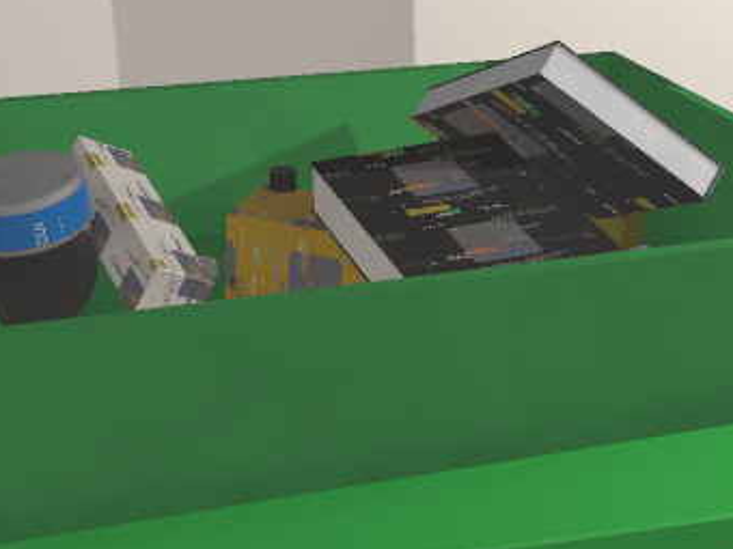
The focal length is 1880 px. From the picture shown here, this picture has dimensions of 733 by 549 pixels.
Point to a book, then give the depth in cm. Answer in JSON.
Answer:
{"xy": [574, 132], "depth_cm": 125.5}

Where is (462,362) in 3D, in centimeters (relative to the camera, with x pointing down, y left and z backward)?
(5.0, -5.4, -106.9)

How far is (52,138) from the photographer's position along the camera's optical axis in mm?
1335

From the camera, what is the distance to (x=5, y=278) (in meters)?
1.287

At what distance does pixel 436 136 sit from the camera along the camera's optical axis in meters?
1.399

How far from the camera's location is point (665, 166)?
48.59 inches

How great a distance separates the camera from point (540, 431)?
43.70 inches

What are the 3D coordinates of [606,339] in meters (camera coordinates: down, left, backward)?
(0.038, -0.140, -1.105)

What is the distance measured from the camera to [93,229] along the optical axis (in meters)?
1.234

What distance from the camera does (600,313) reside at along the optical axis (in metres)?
1.096

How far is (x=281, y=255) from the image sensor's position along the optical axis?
1.245 metres

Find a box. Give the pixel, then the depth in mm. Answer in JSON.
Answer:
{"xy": [136, 233], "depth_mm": 1180}
